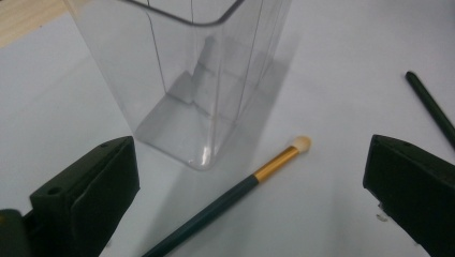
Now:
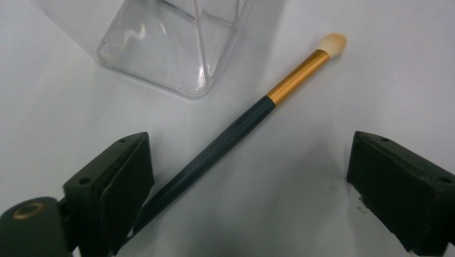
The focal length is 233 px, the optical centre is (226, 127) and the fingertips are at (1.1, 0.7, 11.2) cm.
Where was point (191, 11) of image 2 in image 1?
[209, 111]
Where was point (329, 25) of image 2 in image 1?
[300, 129]
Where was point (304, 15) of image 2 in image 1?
[283, 121]
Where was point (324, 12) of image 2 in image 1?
[297, 120]
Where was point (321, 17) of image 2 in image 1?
[295, 124]
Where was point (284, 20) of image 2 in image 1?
[269, 123]
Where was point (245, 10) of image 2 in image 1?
[243, 114]
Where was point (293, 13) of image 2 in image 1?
[276, 119]
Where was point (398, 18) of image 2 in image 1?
[348, 130]
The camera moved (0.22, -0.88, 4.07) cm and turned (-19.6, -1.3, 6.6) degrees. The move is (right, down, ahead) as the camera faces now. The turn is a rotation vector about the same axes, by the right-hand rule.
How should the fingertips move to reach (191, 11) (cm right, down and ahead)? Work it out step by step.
Same point in image 1: (209, 111)
Lens distortion: small
Without the rotation = (209, 111) rotated by (19.6, 1.3, -6.6) degrees = (206, 28)
Shift in y = 28 − 11 = 17 px
Pixels from centre = 28 − 127 = -99 px
Depth = (focal length × move down − pixels from centre × move ahead) ÷ shift = (233 × (-0.88) − (-99) × 4.07) ÷ 17 = (-205.04 − (-402.93)) ÷ 17 = 197.89 ÷ 17 = 11.6 cm
Right of the camera = (x − centre x) × depth ÷ focal length = (191 − 226) × 11.6 ÷ 233 = -1.7 cm
Down from the camera = (y − centre y) × depth ÷ focal length = (11 − 127) × 11.6 ÷ 233 = -5.8 cm
From the fingertips = (right, down, depth) − fingertips = (-1.7, -5.8, 11.6) − (1.1, 0.7, 11.2) = (-2.8, -6.5, 0.4) cm
Is that point where the fingertips would close? no
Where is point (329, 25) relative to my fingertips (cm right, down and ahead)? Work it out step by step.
Same point in image 1: (300, 129)
Lens distortion: small
Without the rotation = (300, 129) rotated by (19.6, 1.3, -6.6) degrees = (306, 36)
Shift in x = 306 − 329 = -23 px
Pixels from centre = 306 − 226 = 80 px
Depth = (focal length × move right − pixels from centre × move ahead) ÷ shift = (233 × 0.22 − 80 × 4.07) ÷ (-23) = (51.26 − 325.6) ÷ (-23) = -274.34 ÷ (-23) = 11.9 cm
Right of the camera ≈ 5.4 cm
Down from the camera ≈ -5.4 cm
From the fingertips = (right, down, depth) − fingertips = (5.4, -5.4, 11.9) − (1.1, 0.7, 11.2) = (4.3, -6.1, 0.7) cm
Is that point where the fingertips would close? no
